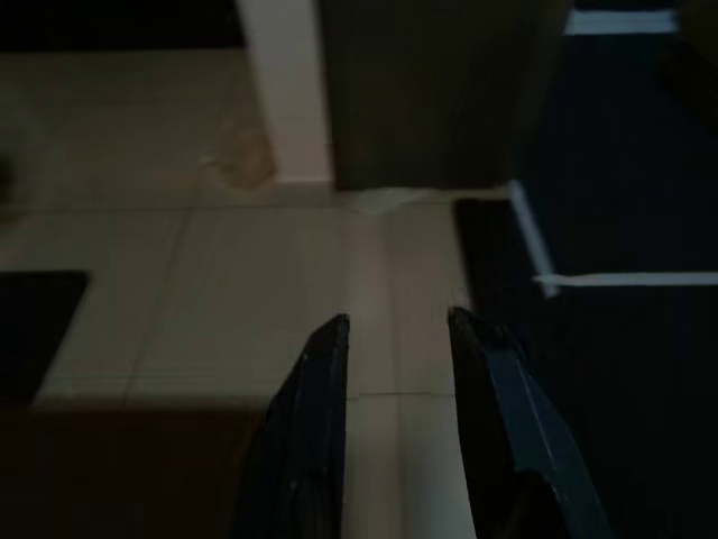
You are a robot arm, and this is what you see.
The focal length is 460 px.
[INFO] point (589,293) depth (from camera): 0.942 m
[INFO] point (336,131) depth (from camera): 1.009 m
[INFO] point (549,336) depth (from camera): 0.889 m
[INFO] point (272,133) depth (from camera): 0.985 m
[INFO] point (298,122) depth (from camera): 0.967 m
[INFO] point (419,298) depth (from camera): 0.957 m
